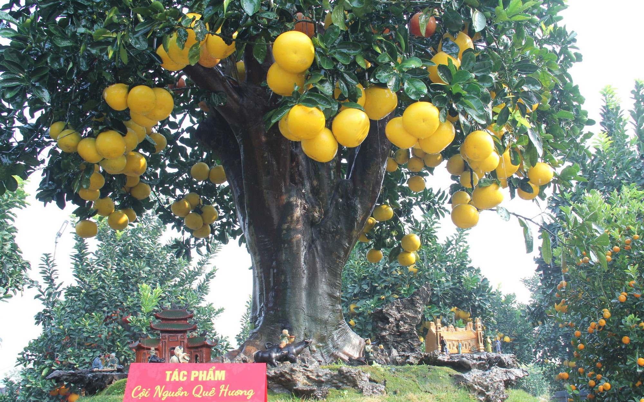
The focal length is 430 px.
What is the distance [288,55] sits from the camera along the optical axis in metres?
2.16

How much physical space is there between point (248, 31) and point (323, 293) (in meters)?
2.10

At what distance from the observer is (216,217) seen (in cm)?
481

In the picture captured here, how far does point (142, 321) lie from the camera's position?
840 centimetres

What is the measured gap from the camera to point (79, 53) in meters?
2.58

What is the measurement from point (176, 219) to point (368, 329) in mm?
4670

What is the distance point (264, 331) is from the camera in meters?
3.29

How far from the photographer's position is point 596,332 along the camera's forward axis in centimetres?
510

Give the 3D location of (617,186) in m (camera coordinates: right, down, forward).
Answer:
(5.89, -0.29, 8.66)

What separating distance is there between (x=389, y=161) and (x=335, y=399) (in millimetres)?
2382

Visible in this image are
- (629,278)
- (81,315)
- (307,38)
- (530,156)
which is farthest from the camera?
(81,315)

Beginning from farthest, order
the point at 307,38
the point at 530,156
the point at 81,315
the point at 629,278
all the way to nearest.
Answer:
the point at 81,315
the point at 629,278
the point at 530,156
the point at 307,38

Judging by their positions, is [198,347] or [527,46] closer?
[527,46]

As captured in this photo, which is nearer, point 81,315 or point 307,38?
point 307,38

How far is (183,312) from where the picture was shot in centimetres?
395

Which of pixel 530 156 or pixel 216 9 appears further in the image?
pixel 530 156

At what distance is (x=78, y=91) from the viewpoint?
3033mm

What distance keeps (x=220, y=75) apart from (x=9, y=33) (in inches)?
51.7

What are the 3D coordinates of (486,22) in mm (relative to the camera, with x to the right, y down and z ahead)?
(1012, -1102, 2678)

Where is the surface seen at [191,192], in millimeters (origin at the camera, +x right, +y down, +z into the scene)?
(-1467, -96, 4887)

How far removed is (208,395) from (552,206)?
9.29m

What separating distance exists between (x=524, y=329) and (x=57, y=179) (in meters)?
11.1

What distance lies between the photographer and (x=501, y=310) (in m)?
11.8
